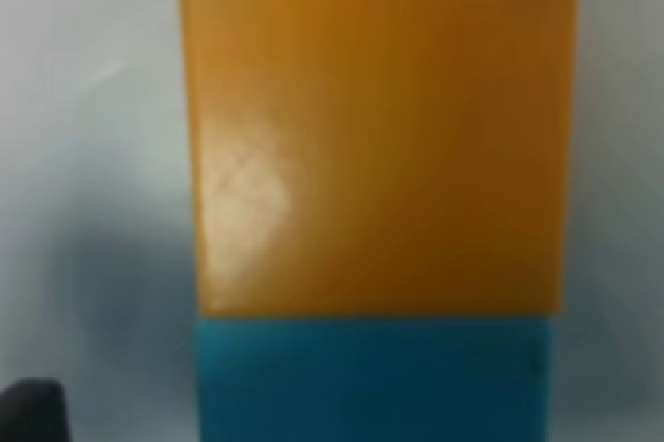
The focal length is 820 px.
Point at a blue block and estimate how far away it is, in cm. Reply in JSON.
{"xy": [372, 419], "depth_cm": 10.3}
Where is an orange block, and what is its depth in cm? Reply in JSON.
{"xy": [379, 120], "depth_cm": 9.5}
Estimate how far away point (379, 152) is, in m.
0.10
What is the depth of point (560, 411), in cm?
13.8
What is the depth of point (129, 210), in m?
0.13
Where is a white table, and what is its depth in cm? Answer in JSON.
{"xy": [49, 80], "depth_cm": 13.0}
